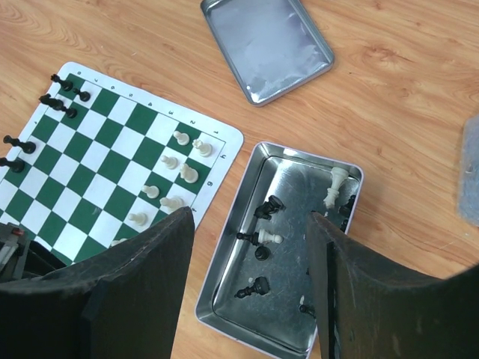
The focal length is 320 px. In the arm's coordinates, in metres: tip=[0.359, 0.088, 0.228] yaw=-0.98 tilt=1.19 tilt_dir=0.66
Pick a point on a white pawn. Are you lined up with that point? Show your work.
White pawn: pixel (181, 136)
Where the gripper would land if lowered vertically: (296, 251)
Gap right in the picture ≈ -0.136 m
Gap up in the picture ≈ 0.143 m
Picture right, in the arm's axes = (cos(yaw), sin(yaw)) = (cos(-0.98), sin(-0.98)) = (0.557, -0.830)
Picture up, in the arm's axes = (-sin(yaw), cos(yaw)) = (0.830, 0.557)
Move = gap right × picture right + gap up × picture up = -0.136 × (0.557, -0.830) + 0.143 × (0.830, 0.557) = (0.043, 0.193) m
Target = tip + move = (0.359, 0.088) + (0.043, 0.193) = (0.402, 0.281) m
Distance to move = √(0.043² + 0.193²) = 0.198 m
Lined up (within 0.02 m)? 0.198 ≥ 0.02, so no
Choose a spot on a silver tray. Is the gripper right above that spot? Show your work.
Silver tray: pixel (263, 321)
Where the gripper would land if lowered vertically: (296, 251)
Gap right in the picture ≈ -0.038 m
Gap up in the picture ≈ -0.071 m
Picture right, in the arm's axes = (cos(yaw), sin(yaw)) = (cos(-0.98), sin(-0.98)) = (0.557, -0.830)
Picture up, in the arm's axes = (-sin(yaw), cos(yaw)) = (0.830, 0.557)
Move = gap right × picture right + gap up × picture up = -0.038 × (0.557, -0.830) + (-0.071) × (0.830, 0.557) = (-0.080, -0.008) m
Target = tip + move = (0.359, 0.088) + (-0.080, -0.008) = (0.279, 0.080) m
Distance to move = √((-0.080)² + (-0.008)²) = 0.080 m
Lined up (within 0.02 m)? 0.080 ≥ 0.02, so no
